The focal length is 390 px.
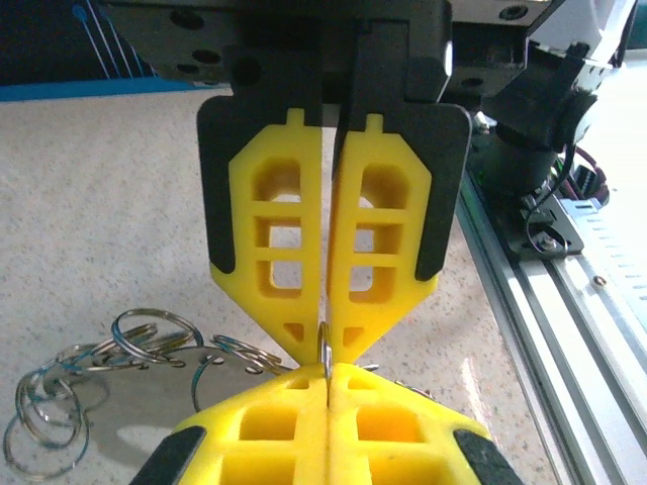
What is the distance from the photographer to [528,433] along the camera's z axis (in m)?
0.26

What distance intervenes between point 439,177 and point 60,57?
719 mm

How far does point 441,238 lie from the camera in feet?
0.29

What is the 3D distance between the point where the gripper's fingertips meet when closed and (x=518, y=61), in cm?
9.4

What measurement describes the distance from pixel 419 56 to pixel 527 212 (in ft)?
1.14

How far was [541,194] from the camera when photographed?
387mm

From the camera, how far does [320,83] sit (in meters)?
0.08

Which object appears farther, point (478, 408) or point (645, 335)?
point (645, 335)

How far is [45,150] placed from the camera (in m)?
0.49

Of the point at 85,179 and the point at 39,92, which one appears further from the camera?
the point at 39,92

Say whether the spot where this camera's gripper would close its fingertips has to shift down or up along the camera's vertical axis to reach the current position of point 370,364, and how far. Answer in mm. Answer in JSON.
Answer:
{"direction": "down", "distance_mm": 58}

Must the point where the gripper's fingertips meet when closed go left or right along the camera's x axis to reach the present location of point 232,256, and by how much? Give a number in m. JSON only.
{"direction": "left", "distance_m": 0.022}

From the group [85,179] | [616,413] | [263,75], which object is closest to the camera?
[263,75]

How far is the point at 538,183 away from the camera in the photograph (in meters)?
0.38

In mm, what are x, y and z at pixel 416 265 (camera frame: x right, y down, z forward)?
(21, 5, 91)

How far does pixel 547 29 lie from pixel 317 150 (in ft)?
0.98

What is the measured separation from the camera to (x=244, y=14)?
0.251 feet

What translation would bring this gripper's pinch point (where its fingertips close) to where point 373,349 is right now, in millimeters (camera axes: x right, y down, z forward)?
(37, 48, 210)

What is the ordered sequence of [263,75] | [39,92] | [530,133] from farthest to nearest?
[39,92], [530,133], [263,75]

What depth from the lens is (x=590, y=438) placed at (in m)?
0.26

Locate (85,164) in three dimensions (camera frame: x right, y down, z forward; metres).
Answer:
(-0.286, -0.094, 0.469)

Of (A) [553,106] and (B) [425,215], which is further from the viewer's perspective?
(A) [553,106]

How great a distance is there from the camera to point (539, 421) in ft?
0.87

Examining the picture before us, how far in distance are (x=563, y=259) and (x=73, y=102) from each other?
0.65 meters

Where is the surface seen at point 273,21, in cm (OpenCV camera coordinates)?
(-1.0, -4.4, 7.8)

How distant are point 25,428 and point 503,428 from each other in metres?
0.33

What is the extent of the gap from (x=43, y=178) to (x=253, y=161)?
1.602 feet
